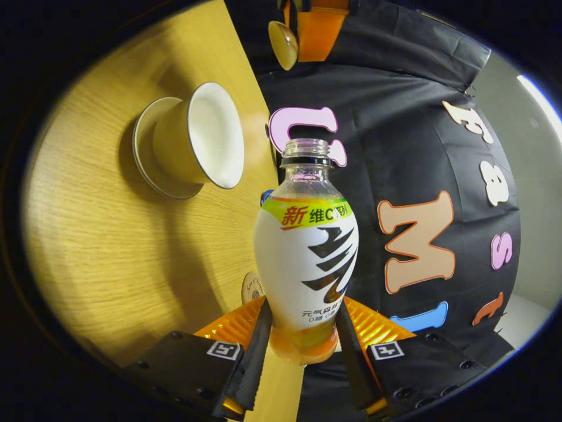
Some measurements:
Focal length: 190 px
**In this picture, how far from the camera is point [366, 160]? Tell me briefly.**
61.3 cm, roughly.

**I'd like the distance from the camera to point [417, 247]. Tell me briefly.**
I'd estimate 52.7 cm.

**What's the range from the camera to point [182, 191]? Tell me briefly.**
13.0 cm.

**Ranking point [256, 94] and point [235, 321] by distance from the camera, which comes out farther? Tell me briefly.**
Point [256, 94] is deeper.

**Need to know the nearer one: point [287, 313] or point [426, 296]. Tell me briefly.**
Point [287, 313].

